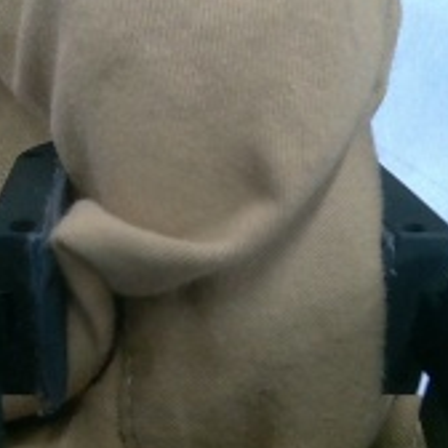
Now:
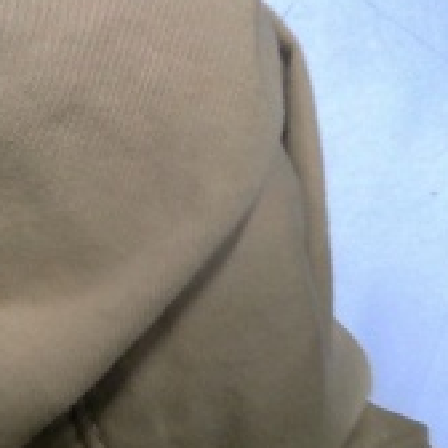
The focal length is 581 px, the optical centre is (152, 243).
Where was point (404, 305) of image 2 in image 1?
hidden
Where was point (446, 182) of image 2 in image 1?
hidden
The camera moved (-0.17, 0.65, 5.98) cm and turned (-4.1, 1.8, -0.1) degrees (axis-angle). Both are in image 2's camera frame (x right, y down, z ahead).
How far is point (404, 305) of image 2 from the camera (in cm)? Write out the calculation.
Match in image 1: hidden, so can't triangulate
Depth by eye ≈ 17.3 cm
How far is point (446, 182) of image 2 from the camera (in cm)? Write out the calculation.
Match in image 1: hidden, so can't triangulate
Depth by eye ≈ 19.2 cm
